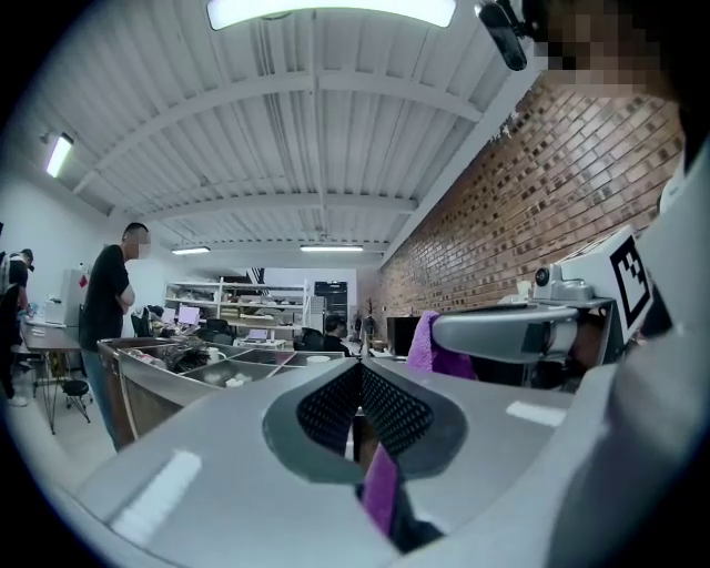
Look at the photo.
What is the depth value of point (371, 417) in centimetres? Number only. 8.3
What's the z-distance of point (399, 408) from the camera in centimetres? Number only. 6.6
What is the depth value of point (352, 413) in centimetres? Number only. 8.6
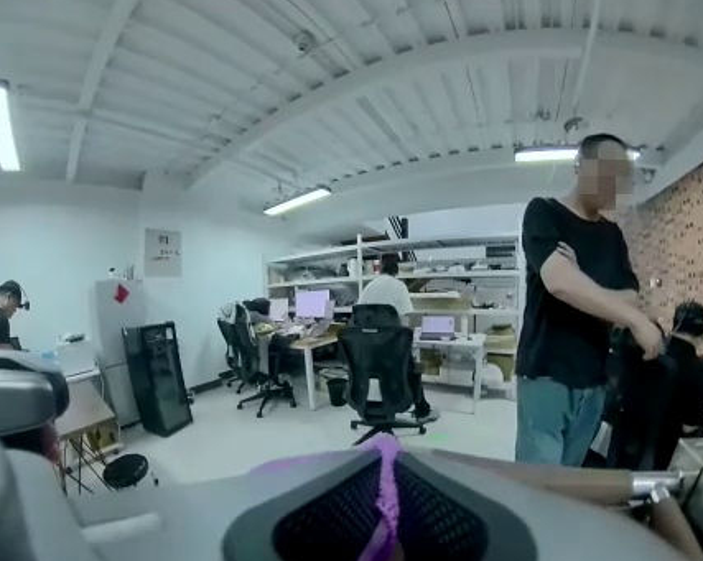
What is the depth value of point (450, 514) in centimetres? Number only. 5.8
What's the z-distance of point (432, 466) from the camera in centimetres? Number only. 8.9
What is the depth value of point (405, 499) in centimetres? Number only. 8.7
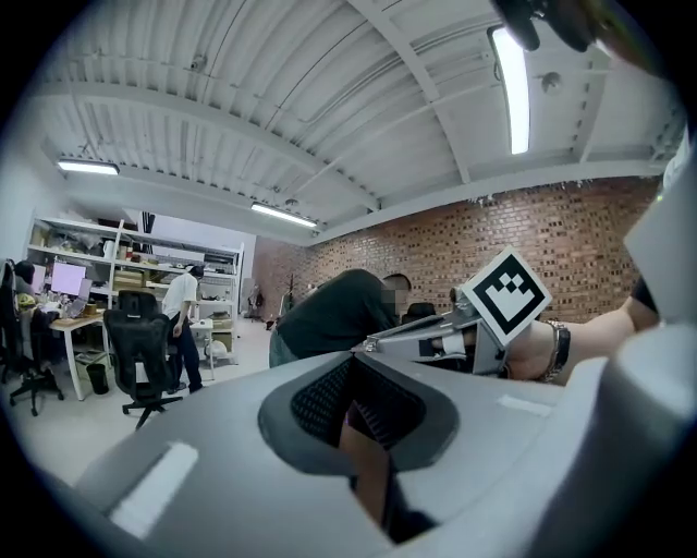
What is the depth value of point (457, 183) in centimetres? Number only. 228.1
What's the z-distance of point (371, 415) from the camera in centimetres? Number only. 7.9
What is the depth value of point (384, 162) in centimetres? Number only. 228.6
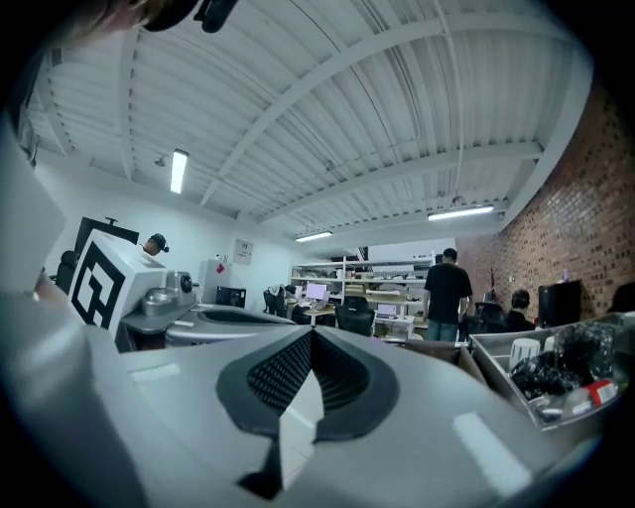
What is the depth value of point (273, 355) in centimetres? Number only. 6.9
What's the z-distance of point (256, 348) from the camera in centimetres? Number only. 7.3
